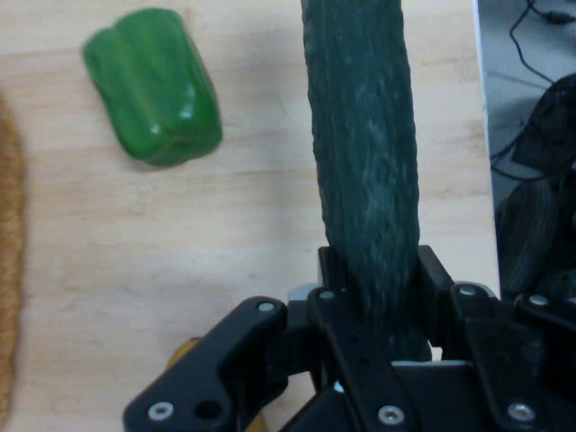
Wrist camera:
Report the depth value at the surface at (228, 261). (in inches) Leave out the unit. 12.6
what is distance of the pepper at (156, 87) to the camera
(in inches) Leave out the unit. 11.6
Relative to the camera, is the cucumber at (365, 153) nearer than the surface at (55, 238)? Yes
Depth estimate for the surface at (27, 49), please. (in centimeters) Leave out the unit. 36.2
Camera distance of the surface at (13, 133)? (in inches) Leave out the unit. 13.7
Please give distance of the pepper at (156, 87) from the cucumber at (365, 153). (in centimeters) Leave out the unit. 16.3
